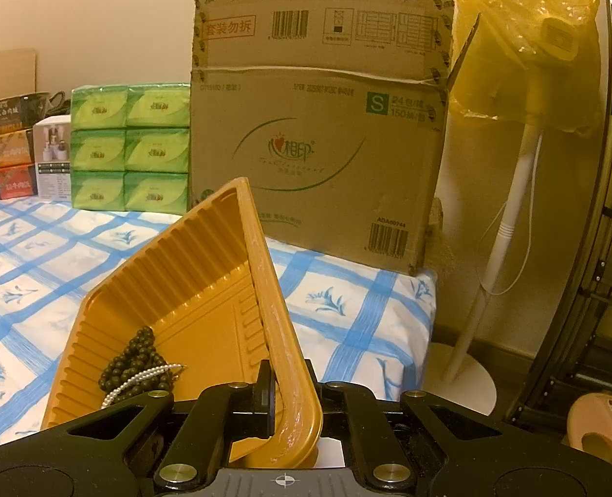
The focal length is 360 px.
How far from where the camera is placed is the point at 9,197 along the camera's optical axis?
2.219ft

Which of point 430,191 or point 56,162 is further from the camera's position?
point 56,162

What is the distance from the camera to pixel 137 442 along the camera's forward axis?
0.191 feet

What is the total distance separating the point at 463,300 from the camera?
3.348ft

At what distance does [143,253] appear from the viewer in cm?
31.9

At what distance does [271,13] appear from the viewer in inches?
17.36

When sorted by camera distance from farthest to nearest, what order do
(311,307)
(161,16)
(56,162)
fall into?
(161,16) > (56,162) > (311,307)

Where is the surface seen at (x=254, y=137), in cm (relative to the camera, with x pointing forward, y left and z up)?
(52.7, 7.6, 16.9)

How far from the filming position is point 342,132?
472mm

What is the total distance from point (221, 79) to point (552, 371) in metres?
0.938

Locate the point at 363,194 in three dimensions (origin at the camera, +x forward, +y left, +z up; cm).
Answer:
(49.6, -7.9, 7.5)

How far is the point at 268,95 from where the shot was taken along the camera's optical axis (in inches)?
19.36

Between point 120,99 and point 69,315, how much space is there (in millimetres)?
422

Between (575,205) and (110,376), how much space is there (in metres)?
1.075

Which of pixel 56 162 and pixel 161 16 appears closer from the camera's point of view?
pixel 56 162

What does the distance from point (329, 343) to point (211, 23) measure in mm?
500

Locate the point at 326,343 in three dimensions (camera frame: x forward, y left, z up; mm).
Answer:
(362, -21, -96)

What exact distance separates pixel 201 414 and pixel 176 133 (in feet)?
1.984

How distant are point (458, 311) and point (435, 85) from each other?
0.803 metres

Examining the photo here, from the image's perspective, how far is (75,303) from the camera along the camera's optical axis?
1.192 feet

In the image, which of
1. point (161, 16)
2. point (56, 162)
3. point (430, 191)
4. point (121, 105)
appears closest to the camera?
point (430, 191)

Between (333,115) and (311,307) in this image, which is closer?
(311,307)

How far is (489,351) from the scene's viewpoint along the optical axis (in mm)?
1031
